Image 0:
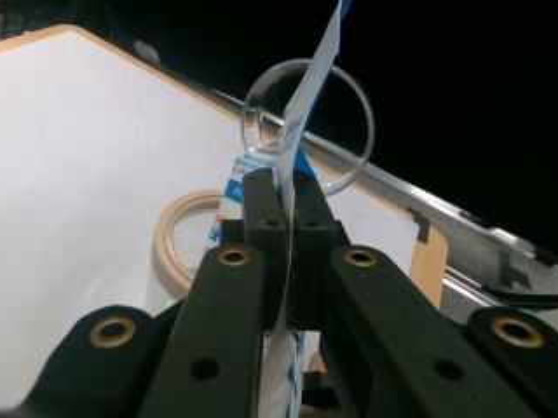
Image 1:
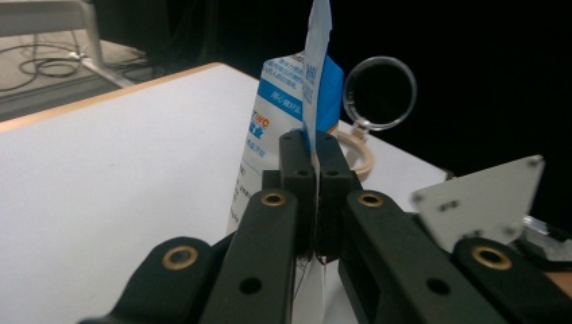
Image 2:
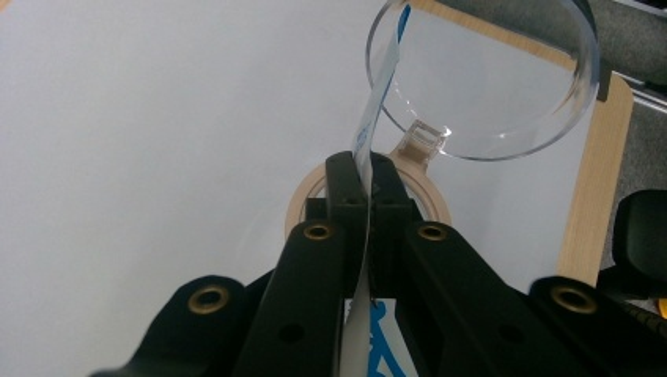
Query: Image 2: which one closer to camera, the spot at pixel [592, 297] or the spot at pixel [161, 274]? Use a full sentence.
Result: Of the two, the spot at pixel [592, 297] and the spot at pixel [161, 274], the one nearest the camera is the spot at pixel [592, 297].
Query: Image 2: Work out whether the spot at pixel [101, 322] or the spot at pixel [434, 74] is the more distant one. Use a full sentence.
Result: Comparing how far the spot at pixel [101, 322] and the spot at pixel [434, 74] are from the camera, the farther is the spot at pixel [434, 74].
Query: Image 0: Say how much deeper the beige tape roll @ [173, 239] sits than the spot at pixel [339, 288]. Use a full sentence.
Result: Relative to the camera, the beige tape roll @ [173, 239] is deeper than the spot at pixel [339, 288] by 13.4 centimeters.
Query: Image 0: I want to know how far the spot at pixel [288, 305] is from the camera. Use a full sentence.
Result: The spot at pixel [288, 305] has a depth from the camera of 9.1 centimeters.
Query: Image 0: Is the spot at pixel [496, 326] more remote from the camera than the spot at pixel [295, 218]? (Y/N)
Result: N
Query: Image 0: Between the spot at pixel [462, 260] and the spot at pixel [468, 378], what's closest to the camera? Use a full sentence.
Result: Looking at the spot at pixel [462, 260] and the spot at pixel [468, 378], the camera sits closer to the spot at pixel [468, 378].
